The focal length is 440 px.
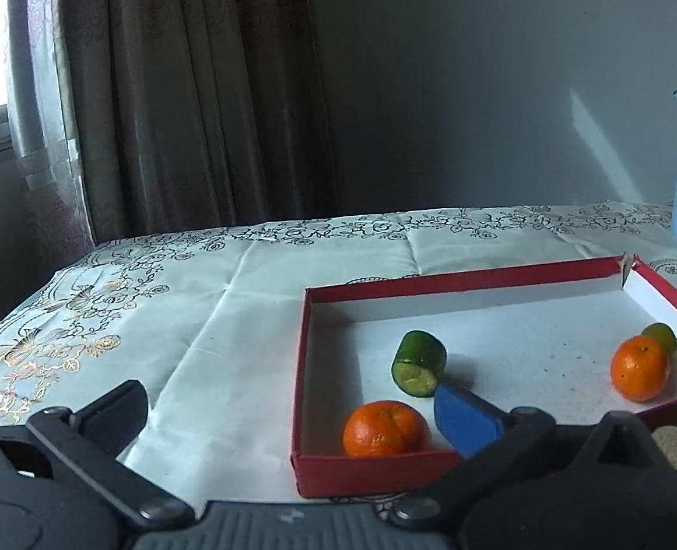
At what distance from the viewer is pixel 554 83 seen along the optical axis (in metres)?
0.95

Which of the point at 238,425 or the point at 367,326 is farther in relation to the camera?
the point at 367,326

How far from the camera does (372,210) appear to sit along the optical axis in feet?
4.42

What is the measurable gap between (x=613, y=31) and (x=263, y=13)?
0.94 meters

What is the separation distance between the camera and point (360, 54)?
3.853 feet

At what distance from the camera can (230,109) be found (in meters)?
0.91

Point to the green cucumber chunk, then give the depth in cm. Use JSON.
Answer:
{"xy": [418, 363], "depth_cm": 25.6}

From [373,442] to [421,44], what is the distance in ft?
3.83

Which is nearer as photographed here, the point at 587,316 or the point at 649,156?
the point at 587,316

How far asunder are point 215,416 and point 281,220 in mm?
1028

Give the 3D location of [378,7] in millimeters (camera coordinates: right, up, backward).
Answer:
(136, 775, -1092)

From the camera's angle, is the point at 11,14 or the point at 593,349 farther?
the point at 11,14

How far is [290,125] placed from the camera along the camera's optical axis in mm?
1194

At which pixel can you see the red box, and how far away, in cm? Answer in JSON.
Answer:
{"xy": [301, 377], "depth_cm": 25.8}

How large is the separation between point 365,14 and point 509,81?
1.504 ft

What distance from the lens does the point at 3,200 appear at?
24.96 inches

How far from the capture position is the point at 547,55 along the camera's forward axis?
3.061 feet

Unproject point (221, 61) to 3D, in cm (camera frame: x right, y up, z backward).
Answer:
(-24.9, 47.6, -85.8)

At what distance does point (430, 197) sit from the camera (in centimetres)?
124.5
